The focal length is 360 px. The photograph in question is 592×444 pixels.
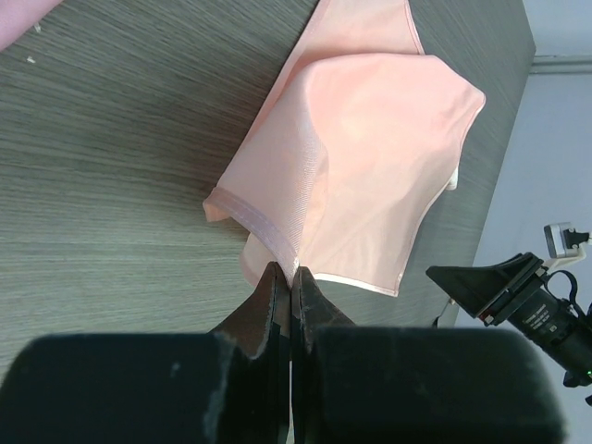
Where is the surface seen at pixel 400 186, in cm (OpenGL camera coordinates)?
(12.3, 4.5, -43.2)

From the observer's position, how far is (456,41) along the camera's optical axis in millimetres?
476

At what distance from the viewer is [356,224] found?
39.1cm

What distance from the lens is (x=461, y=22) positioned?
473mm

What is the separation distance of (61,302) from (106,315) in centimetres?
2.8

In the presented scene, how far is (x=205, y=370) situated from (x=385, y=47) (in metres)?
0.387

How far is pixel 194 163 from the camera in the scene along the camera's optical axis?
9.25 inches

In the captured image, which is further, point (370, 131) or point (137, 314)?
point (370, 131)

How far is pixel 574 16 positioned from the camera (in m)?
0.639

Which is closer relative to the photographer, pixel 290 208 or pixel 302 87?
pixel 290 208

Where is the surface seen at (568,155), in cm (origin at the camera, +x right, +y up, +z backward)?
(58.0, 14.6, -76.7)

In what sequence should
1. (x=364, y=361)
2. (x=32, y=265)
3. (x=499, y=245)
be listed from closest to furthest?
1. (x=364, y=361)
2. (x=32, y=265)
3. (x=499, y=245)

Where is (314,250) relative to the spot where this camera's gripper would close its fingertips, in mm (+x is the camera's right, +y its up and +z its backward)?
(21, -7, -199)

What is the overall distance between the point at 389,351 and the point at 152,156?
8.26 inches

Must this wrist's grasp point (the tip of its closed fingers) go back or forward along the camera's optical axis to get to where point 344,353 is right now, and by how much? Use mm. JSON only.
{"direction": "back", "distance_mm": 117}

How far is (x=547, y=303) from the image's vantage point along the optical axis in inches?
16.39

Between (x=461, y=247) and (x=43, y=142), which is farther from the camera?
(x=461, y=247)

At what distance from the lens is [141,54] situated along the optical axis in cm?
19.4

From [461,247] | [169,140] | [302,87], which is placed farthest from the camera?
[461,247]

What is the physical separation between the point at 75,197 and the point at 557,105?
943mm

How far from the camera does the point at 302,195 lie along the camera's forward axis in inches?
6.76

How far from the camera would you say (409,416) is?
0.096 feet

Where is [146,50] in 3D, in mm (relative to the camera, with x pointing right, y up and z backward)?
(-82, 95, -196)

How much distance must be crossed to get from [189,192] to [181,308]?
0.083m

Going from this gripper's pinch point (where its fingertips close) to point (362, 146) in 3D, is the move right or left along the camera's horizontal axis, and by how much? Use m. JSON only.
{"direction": "right", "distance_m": 0.067}

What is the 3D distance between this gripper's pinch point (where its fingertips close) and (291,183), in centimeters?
4.5

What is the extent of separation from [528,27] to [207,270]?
0.785 m
